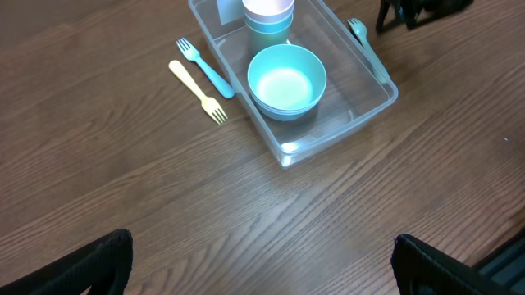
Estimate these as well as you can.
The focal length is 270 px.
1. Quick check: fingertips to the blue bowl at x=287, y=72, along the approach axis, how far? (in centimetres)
39.6 centimetres
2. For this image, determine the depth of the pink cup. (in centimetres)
37.7 centimetres
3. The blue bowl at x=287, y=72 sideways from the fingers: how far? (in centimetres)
4.1 centimetres right
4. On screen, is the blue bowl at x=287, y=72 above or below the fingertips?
above
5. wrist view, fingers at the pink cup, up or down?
up
